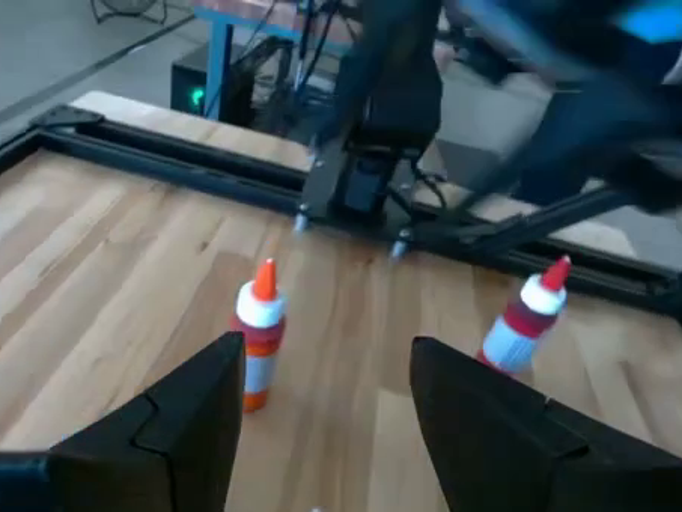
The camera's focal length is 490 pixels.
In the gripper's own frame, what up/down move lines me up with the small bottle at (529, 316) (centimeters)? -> Down: 9.3 cm.
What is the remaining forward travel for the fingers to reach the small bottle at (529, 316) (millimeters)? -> Around 224 mm.
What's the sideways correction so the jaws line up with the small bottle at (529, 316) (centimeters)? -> Right: 15.9 cm.
